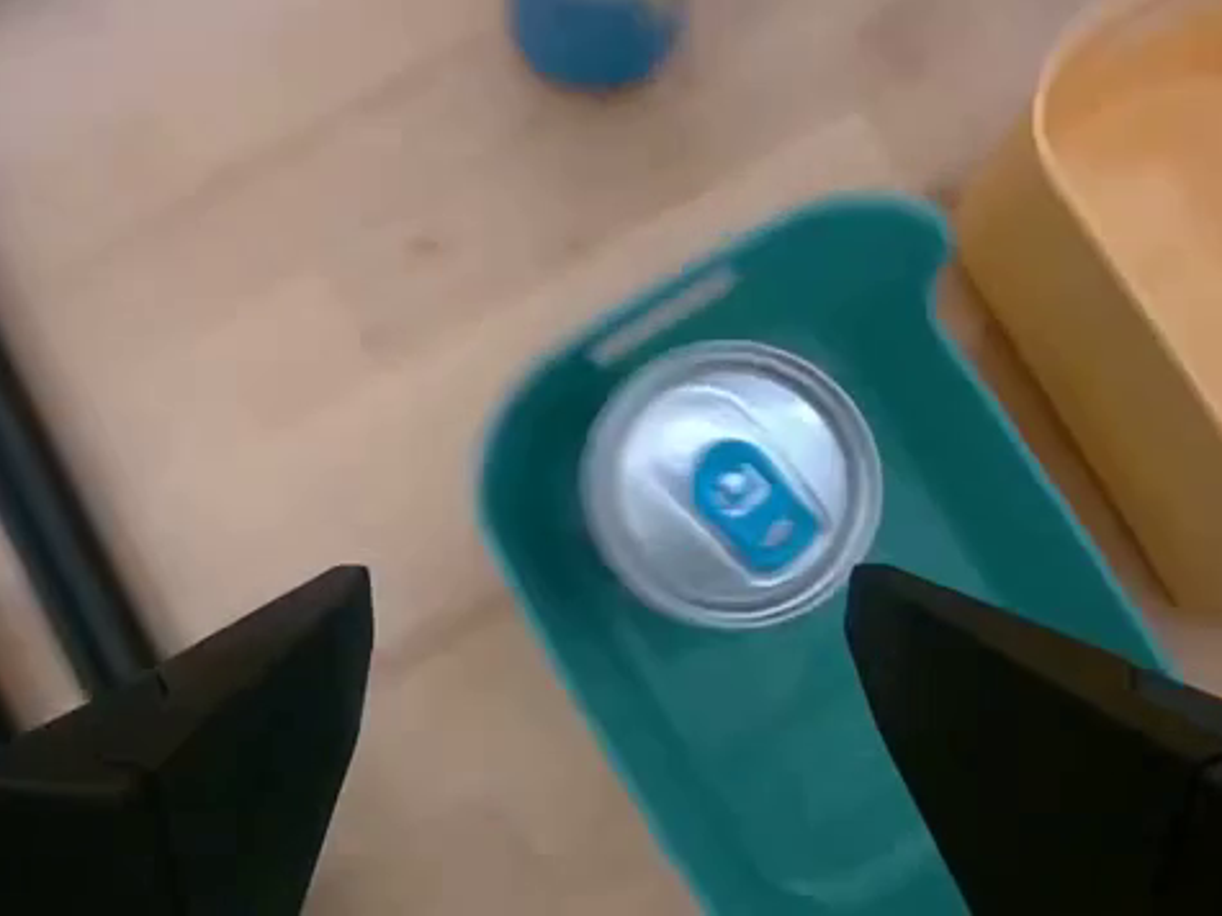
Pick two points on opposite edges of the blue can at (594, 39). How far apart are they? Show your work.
Physical size ≈ 5.4 cm
Edges: (515, 39), (675, 39)
Apparent size = 675 − 515 = 160 px
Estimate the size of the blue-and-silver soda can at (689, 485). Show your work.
Physical size ≈ 5.5 cm
Edges: (582, 485), (881, 485)
Apparent size = 881 − 582 = 299 px
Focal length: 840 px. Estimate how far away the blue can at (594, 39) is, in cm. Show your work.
Distance from the camera = focal length × physical size / apparent size = 840 × 5.4 / 160 = 28.4 cm
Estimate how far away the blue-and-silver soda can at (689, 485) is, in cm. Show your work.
Distance from the camera = focal length × physical size / apparent size = 840 × 5.5 / 299 = 15.5 cm
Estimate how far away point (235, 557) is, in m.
0.29
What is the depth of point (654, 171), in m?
0.30
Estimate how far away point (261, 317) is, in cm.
29.8
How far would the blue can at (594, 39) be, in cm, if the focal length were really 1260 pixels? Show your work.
Distance from the camera = focal length × physical size / apparent size = 1260 × 5.4 / 160 = 42.5 cm
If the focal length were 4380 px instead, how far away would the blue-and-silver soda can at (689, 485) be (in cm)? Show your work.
Distance from the camera = focal length × physical size / apparent size = 4380 × 5.5 / 299 = 80.6 cm
